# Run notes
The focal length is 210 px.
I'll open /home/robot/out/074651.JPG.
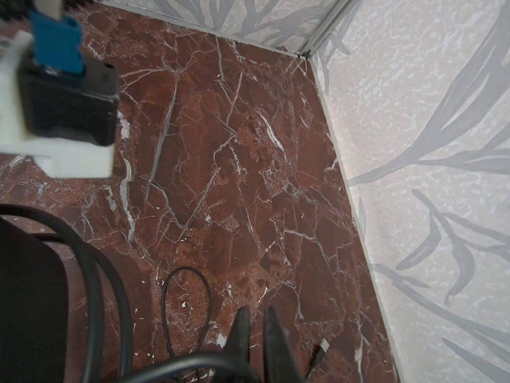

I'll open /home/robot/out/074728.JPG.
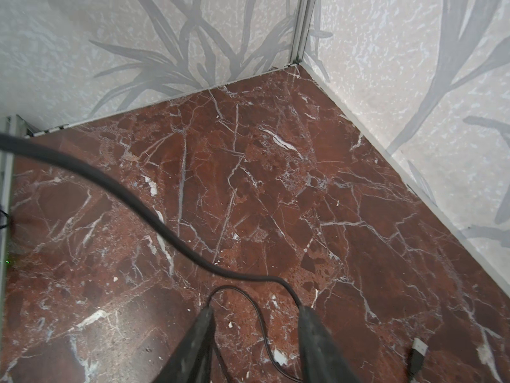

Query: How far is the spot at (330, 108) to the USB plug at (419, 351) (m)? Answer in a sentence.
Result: Between the spot at (330, 108) and the USB plug at (419, 351), the distance is 0.470 m.
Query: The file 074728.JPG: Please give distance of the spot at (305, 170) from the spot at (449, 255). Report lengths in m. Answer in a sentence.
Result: The distance from the spot at (305, 170) to the spot at (449, 255) is 0.285 m.
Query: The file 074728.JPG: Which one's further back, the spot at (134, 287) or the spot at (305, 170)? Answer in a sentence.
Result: Comparing how far the spot at (134, 287) and the spot at (305, 170) are from the camera, the farther is the spot at (305, 170).
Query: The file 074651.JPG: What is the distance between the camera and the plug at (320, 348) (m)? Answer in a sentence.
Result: The plug at (320, 348) appears at a camera distance of 0.389 m.
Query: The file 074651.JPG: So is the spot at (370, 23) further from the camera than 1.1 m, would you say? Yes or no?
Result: no
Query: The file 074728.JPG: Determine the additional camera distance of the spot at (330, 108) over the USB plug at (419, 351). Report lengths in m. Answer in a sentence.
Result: The spot at (330, 108) is more remote from the camera than the USB plug at (419, 351) by 0.240 m.
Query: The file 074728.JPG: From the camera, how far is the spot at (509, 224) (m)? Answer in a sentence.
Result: The distance between the lens and the spot at (509, 224) is 0.351 m.
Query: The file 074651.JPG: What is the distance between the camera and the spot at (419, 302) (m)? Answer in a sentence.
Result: The spot at (419, 302) lies at roughly 0.461 m from the camera.
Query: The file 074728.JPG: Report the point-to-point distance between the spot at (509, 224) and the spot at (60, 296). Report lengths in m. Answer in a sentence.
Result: The distance from the spot at (509, 224) to the spot at (60, 296) is 0.710 m.
